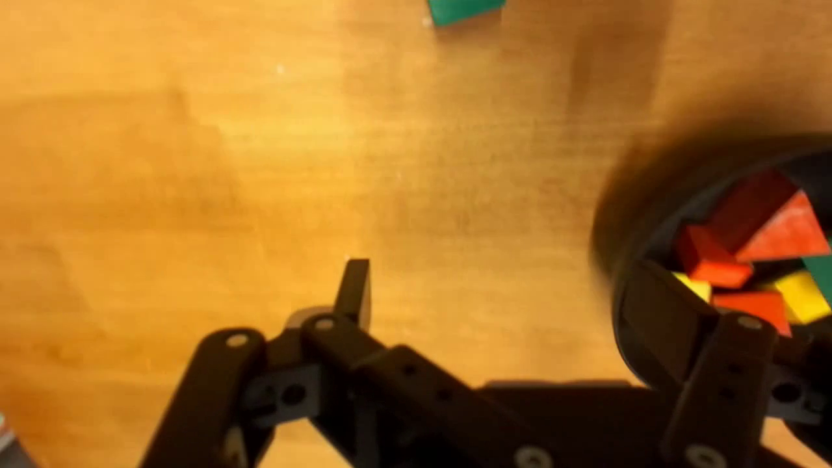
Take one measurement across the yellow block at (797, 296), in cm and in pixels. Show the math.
Physical size ≈ 2.9 cm
Opposite edges: (785, 276), (812, 321)
Apparent size = √((812 − 785)² + (321 − 276)²) = 52 px
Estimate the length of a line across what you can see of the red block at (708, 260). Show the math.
Physical size ≈ 2.4 cm
Opposite edges: (693, 279), (721, 245)
Apparent size = √((721 − 693)² + (279 − 245)²) = 44 px
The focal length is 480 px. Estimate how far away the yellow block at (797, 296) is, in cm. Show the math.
Distance = focal length × physical size / apparent size = 480 × 2.9 / 52 = 26.8 cm
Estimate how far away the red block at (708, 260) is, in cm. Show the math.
Distance = focal length × physical size / apparent size = 480 × 2.4 / 44 = 26.2 cm
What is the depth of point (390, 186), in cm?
29.4
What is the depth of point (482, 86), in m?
0.258
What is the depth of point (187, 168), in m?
0.299
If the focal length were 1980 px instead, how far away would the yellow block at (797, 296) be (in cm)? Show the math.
Distance = focal length × physical size / apparent size = 1980 × 2.9 / 52 = 110.4 cm
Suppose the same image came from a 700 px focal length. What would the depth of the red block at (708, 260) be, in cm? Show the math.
Distance = focal length × physical size / apparent size = 700 × 2.4 / 44 = 38.2 cm
